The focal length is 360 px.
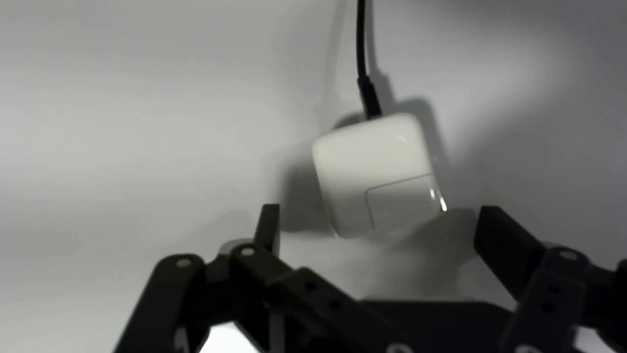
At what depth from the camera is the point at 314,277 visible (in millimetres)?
95

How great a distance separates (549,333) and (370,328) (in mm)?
37

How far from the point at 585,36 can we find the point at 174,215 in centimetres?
21.1

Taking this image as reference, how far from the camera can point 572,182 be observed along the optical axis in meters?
0.161

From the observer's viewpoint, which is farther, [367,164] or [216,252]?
[216,252]

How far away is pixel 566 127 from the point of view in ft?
0.532

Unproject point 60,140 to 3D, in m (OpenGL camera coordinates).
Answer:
(-0.134, 0.020, -0.189)

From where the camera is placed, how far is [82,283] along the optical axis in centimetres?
18.4

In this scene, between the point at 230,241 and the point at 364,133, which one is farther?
the point at 230,241

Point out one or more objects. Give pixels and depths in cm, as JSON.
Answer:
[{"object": "white charger block", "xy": [377, 166], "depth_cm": 14.2}]

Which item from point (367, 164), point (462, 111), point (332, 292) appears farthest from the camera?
point (462, 111)

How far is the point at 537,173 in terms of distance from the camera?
16.3 cm

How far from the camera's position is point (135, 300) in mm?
181

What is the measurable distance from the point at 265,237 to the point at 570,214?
0.136m

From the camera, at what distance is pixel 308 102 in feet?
0.575

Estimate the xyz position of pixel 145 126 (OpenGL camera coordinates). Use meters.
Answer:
(-0.086, 0.027, -0.184)

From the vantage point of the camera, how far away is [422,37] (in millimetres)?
170

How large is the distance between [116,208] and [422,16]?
0.585ft
